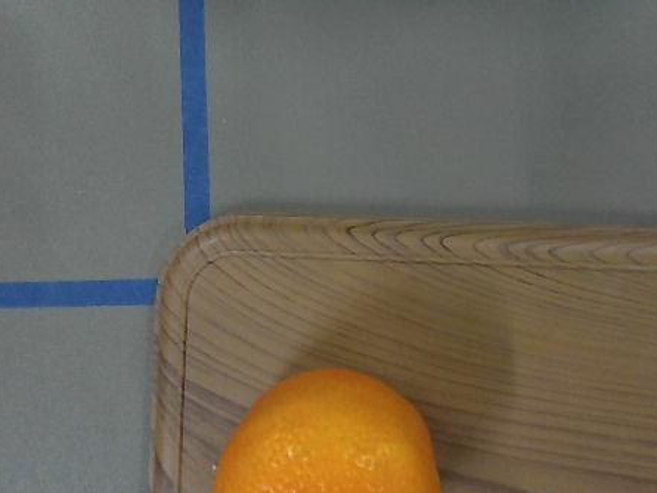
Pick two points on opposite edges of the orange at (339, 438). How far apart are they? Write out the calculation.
Actual size ≈ 6.1 cm
Edge pixels: (232, 438), (430, 438)
Size in pixels = 430 − 232 = 198 px
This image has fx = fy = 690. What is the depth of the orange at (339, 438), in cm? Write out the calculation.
Distance = focal length × actual size ÷ size in pixels = 690 × 6.1 ÷ 198 = 21.3 cm
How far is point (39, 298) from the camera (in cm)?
26.7
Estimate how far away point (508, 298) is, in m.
0.245
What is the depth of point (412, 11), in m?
0.265
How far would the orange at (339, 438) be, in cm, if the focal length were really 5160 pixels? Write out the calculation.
Distance = focal length × actual size ÷ size in pixels = 5160 × 6.1 ÷ 198 = 159.0 cm
